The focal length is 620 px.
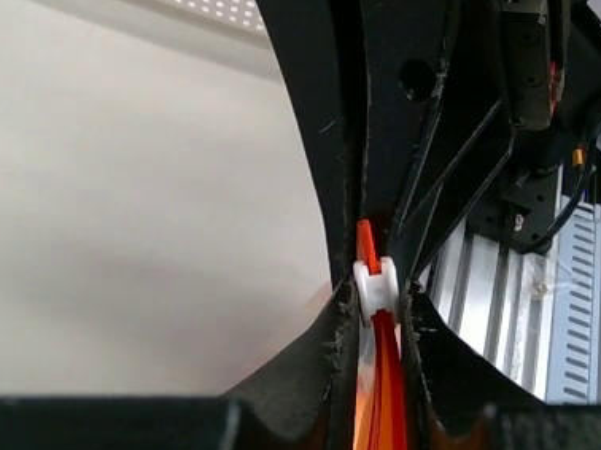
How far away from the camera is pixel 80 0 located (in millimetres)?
509

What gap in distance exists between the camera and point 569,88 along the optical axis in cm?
40.0

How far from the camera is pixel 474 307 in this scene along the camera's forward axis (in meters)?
0.437

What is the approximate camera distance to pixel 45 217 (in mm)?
412

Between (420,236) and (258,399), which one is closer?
(258,399)

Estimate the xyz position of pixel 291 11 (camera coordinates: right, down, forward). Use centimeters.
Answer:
(-0.2, -4.6, 13.6)

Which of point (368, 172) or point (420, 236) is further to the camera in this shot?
point (420, 236)

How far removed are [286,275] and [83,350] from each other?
0.130 metres

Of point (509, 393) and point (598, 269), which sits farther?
point (598, 269)

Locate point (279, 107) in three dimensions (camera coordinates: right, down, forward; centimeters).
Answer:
(-1.6, -9.3, 49.5)

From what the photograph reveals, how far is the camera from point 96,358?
0.373 metres

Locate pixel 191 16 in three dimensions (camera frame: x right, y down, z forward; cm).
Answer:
(-8.8, -17.1, 52.4)

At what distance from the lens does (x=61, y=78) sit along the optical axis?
46.8 centimetres

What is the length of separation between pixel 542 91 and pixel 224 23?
0.397m

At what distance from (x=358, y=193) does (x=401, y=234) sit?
0.017 meters

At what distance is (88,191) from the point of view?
42.6 cm

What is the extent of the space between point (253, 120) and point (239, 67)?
0.054m

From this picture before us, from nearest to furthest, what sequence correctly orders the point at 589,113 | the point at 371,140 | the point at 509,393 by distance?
1. the point at 509,393
2. the point at 371,140
3. the point at 589,113

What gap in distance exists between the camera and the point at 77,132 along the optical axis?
1.469 ft

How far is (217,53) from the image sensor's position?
51.0cm

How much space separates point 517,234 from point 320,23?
36.7 cm

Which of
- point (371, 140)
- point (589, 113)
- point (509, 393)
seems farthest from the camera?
point (589, 113)

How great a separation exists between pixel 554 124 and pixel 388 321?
1.186 feet
